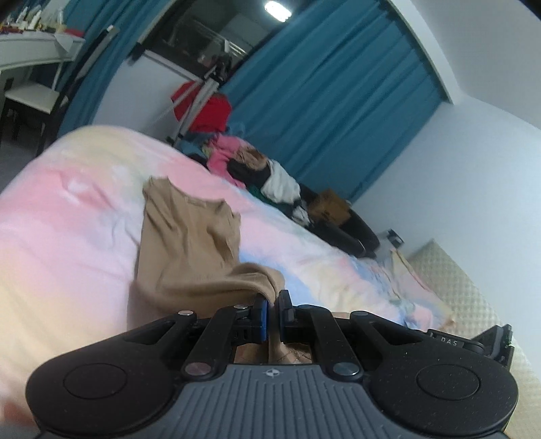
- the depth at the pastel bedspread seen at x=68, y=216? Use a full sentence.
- In this image, the depth of the pastel bedspread seen at x=68, y=216 is roughly 13.5 inches.
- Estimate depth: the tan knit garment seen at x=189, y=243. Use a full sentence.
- The estimated depth of the tan knit garment seen at x=189, y=243 from the camera is 19.8 inches.
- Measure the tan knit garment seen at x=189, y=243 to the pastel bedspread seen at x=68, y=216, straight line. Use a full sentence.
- The Euclidean distance from the tan knit garment seen at x=189, y=243 to the pastel bedspread seen at x=68, y=216 measures 10.3 inches.
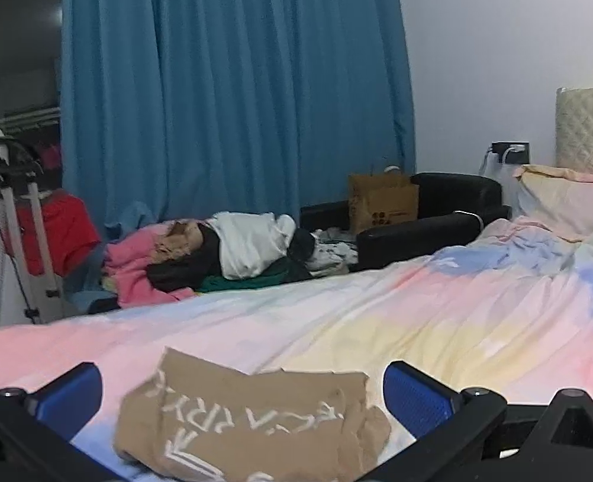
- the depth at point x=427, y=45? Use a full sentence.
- In this image, the depth of point x=427, y=45 is roughly 78.0 inches.
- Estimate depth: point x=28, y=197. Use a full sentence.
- The estimated depth of point x=28, y=197 from the camera is 48.2 inches.
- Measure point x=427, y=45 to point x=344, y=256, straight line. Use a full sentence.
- The Euclidean distance from point x=427, y=45 to point x=344, y=256 measures 47.4 inches.
